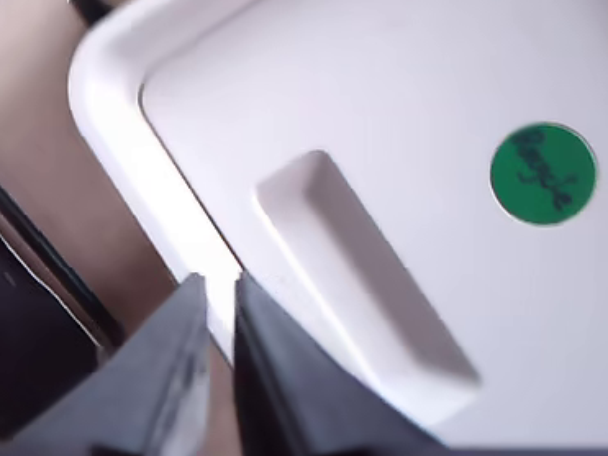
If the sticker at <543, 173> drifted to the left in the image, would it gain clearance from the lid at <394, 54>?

no

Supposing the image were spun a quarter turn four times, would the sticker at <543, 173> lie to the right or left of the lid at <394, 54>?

right

